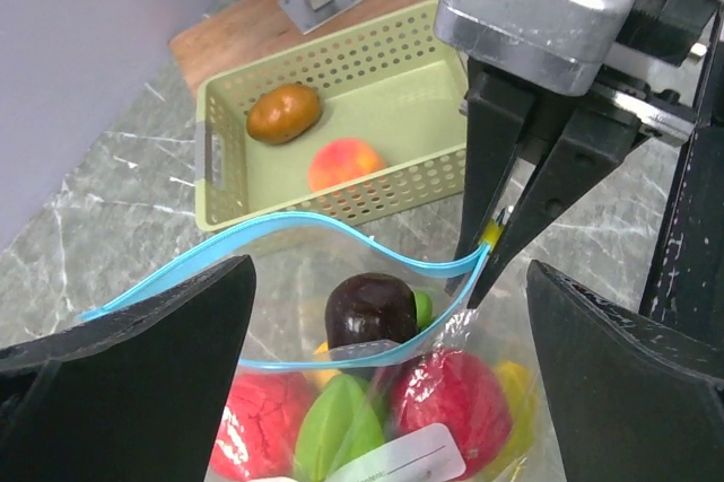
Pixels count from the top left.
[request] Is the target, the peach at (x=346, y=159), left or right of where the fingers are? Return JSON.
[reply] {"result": "left"}
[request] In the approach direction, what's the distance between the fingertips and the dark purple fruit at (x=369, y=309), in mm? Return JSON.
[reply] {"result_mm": 48}
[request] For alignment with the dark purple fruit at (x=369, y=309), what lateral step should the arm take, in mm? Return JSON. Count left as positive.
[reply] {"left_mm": 16}
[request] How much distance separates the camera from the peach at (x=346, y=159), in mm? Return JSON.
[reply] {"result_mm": 464}
